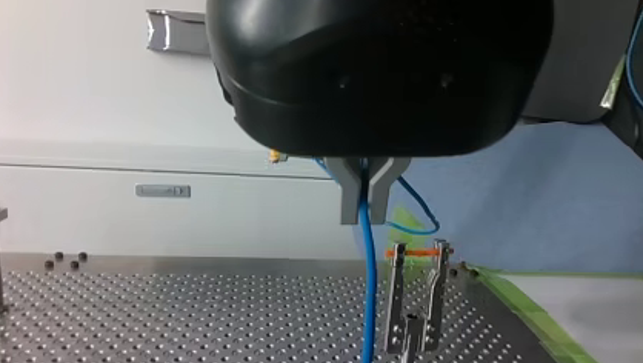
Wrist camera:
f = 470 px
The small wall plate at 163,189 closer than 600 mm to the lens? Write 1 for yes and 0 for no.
0
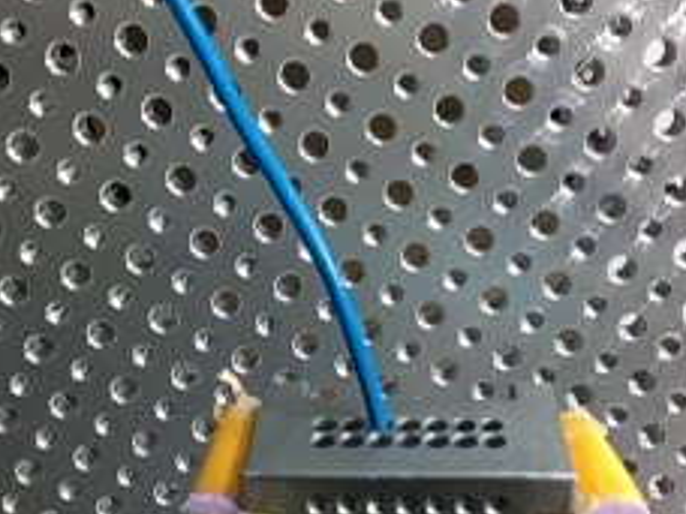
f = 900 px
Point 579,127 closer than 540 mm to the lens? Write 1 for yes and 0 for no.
1
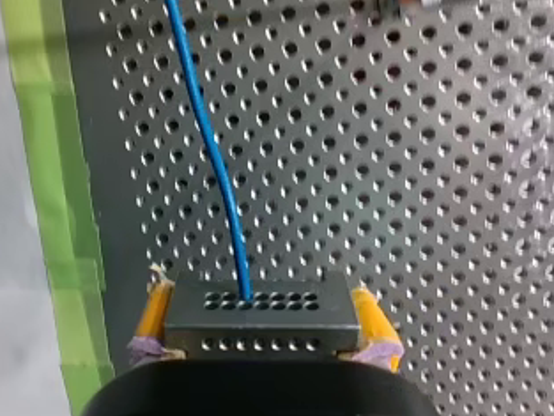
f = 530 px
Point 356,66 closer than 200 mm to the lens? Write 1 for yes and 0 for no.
0
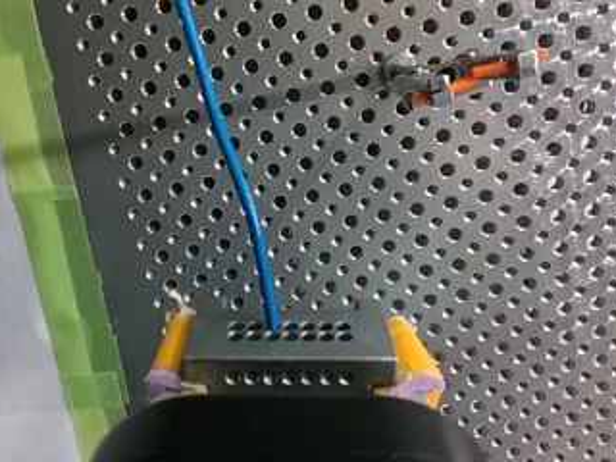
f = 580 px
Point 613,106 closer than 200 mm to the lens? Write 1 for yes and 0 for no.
0
